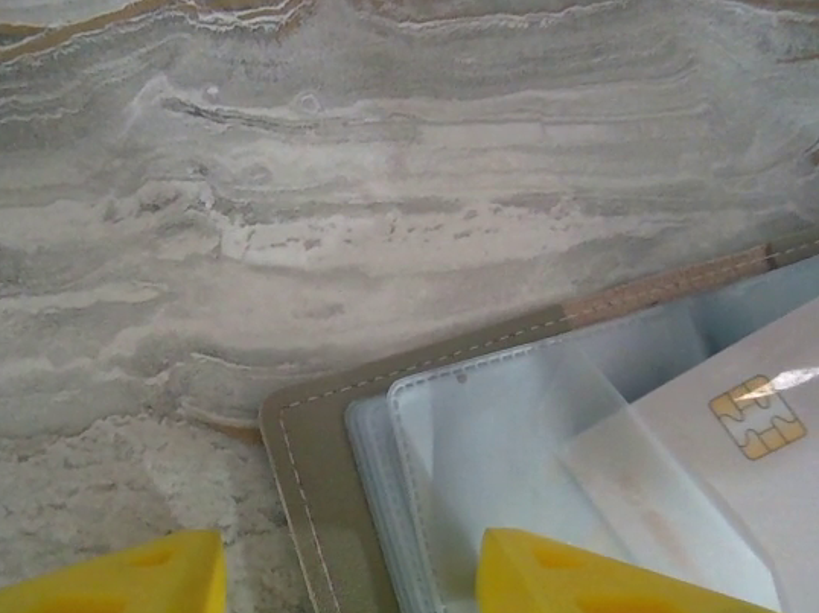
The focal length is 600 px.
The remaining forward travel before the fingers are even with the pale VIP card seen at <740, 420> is 2.0 cm.
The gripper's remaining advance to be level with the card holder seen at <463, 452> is 1.8 cm.
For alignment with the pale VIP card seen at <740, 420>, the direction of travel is right.
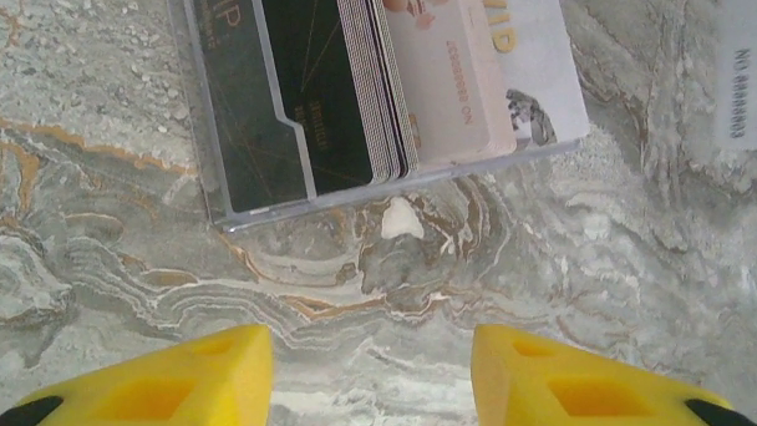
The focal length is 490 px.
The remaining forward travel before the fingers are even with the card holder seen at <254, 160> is 6.9 cm.
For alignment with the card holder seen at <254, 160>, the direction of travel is left.
